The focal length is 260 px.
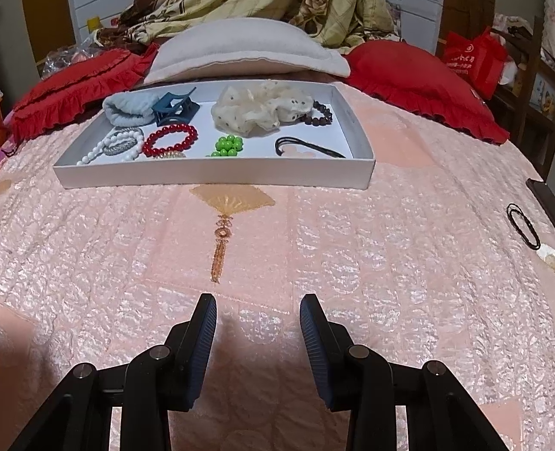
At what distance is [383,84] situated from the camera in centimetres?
41.6

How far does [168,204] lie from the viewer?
0.215 meters

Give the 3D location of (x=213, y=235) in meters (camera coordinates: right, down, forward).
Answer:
(-0.048, 0.007, 0.195)

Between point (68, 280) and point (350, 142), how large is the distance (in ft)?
1.020

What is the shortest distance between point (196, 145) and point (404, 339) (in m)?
0.269

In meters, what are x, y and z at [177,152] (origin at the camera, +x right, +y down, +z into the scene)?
(-0.104, -0.078, 0.259)

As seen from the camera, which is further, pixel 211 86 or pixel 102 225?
pixel 211 86

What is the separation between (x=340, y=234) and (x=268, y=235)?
0.055 meters

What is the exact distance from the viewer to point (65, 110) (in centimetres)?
32.2

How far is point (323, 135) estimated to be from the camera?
30.0 cm

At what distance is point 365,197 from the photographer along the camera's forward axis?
233mm

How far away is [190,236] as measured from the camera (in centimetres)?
19.3

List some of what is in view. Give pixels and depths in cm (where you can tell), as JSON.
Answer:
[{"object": "dark bead bracelet", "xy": [325, 111]}, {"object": "cream scrunchie", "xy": [260, 108], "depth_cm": 28.3}, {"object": "white pearl bracelet", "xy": [114, 143]}, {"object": "black hair tie", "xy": [524, 225]}, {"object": "pale blue scrunchie", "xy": [127, 108], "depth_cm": 30.0}, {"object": "black cord", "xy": [313, 145]}]

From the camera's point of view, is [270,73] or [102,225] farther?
[270,73]

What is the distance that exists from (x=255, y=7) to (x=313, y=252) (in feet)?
2.816

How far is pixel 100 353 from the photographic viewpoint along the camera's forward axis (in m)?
0.125

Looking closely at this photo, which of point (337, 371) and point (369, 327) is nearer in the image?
point (337, 371)

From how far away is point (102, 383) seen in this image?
0.059 metres
